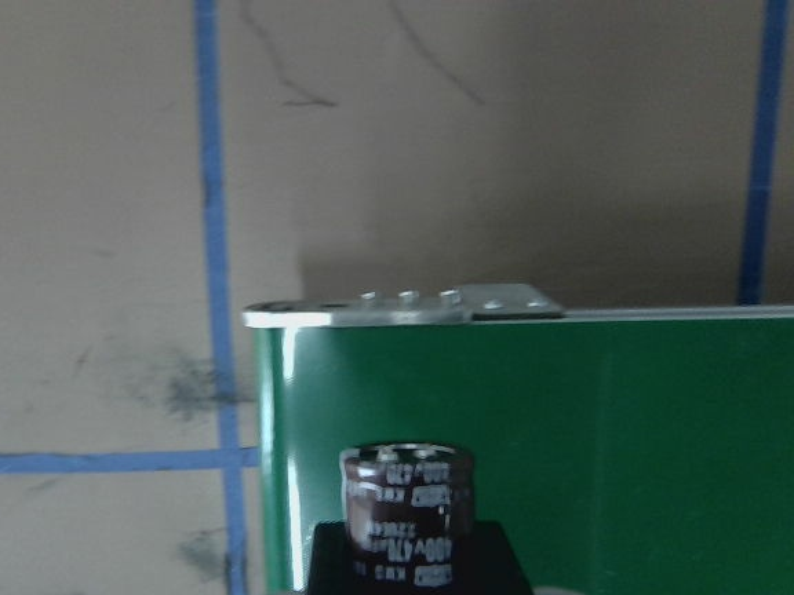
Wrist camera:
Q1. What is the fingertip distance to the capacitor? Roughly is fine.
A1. 2 inches

